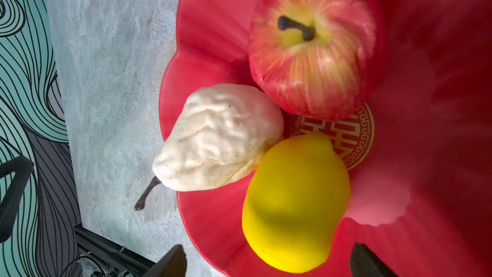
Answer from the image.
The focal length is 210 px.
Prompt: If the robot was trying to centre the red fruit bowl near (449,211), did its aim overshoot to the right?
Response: No.

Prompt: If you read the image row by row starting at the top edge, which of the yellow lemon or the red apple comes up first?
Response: The red apple.

